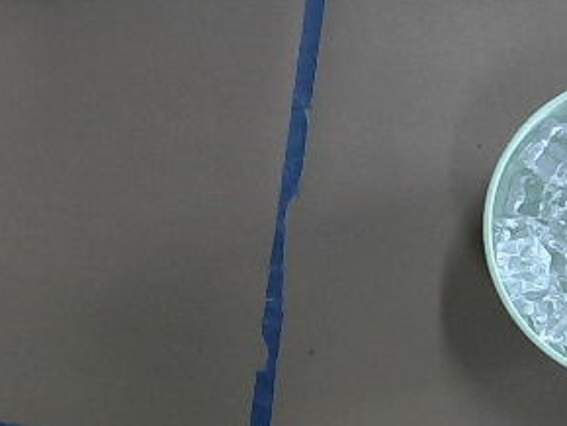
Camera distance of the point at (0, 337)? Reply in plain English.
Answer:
The point at (0, 337) lies at roughly 44.1 centimeters from the camera.
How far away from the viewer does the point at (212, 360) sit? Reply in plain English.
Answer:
The photo places the point at (212, 360) at a depth of 43.6 centimeters.
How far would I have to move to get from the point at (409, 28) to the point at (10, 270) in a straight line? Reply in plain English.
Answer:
Measured in 3D, the distance from the point at (409, 28) to the point at (10, 270) is 23.2 centimeters.
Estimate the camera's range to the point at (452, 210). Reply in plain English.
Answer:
The camera is separated from the point at (452, 210) by 44.4 centimeters.
